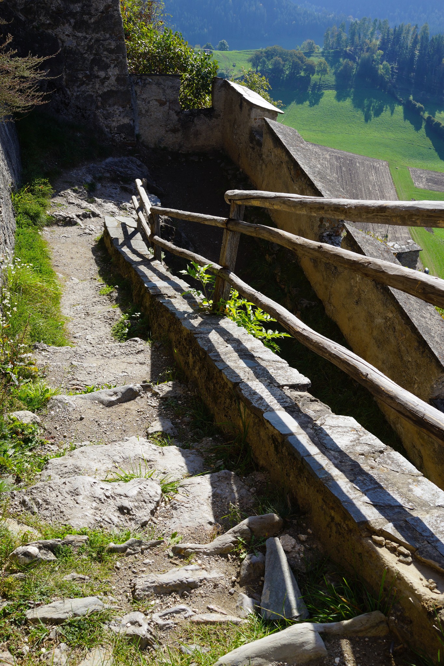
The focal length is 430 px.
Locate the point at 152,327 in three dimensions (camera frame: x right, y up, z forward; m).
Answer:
(-0.71, 0.06, 4.43)

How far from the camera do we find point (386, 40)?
77.2 m

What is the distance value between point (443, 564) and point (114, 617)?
115 centimetres

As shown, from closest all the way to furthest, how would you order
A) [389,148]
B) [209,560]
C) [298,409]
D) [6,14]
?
[209,560]
[298,409]
[6,14]
[389,148]

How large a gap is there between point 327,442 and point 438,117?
67710 mm

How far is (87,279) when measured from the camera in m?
6.39

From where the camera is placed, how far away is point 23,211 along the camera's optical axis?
7.53 meters

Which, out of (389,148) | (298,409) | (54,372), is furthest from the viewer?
(389,148)

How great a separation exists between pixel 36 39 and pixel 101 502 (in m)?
11.7

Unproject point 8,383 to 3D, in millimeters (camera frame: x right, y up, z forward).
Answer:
(-1580, -372, 3184)

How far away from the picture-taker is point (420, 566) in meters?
1.44

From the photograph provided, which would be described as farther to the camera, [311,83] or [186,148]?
[311,83]

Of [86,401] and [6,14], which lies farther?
[6,14]

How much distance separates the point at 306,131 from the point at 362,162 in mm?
16571

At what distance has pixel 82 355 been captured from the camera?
4.10 m

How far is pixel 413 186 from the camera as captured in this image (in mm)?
38938

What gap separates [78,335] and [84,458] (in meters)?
2.55

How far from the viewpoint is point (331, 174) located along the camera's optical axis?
6.69 m

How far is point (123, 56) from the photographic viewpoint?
10875mm

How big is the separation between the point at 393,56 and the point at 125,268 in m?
89.4

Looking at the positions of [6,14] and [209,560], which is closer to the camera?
[209,560]

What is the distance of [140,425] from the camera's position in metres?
2.97

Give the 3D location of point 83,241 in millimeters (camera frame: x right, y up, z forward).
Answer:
(-2497, 1648, 7766)
